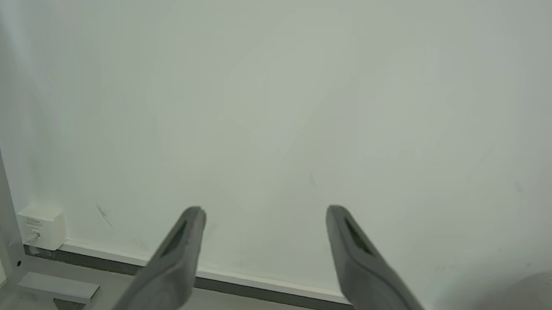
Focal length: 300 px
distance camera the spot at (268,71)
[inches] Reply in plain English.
In this image, the depth of the spot at (268,71) is roughly 21.1 inches.
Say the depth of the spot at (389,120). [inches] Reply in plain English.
Looking through the camera, the spot at (389,120) is about 22.4 inches away.
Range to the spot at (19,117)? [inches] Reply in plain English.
From the lens, the spot at (19,117) is about 22.1 inches away.
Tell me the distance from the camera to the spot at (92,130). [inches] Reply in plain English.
In camera coordinates, the spot at (92,130) has a depth of 22.5 inches.
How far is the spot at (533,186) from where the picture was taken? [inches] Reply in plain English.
The estimated depth of the spot at (533,186) from the camera is 24.4 inches.
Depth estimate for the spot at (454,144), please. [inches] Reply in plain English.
The spot at (454,144) sits 23.1 inches from the camera.
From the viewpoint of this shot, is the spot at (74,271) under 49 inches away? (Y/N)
Y
